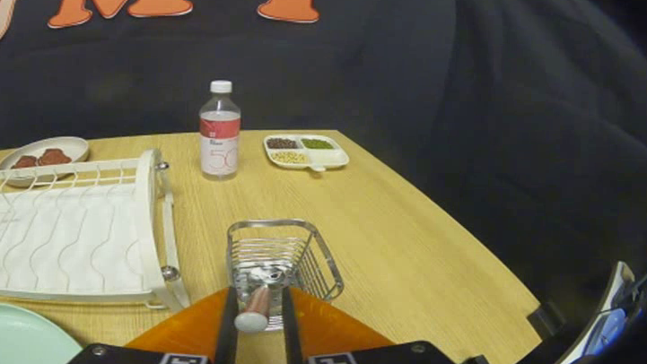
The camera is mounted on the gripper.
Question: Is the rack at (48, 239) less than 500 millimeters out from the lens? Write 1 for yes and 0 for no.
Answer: 1

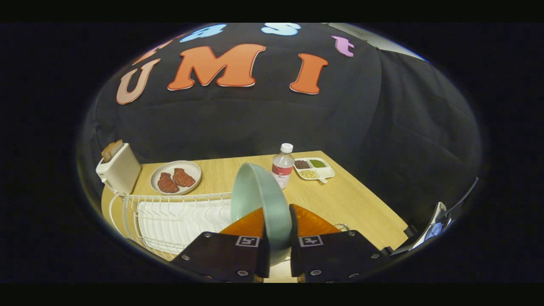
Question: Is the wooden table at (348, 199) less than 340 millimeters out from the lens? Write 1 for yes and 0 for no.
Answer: 0

